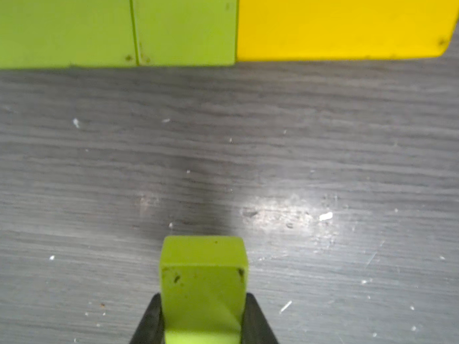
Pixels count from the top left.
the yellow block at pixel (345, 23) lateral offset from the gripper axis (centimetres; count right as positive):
+4.2
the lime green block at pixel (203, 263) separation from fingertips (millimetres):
35
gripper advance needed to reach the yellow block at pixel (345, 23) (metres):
0.013
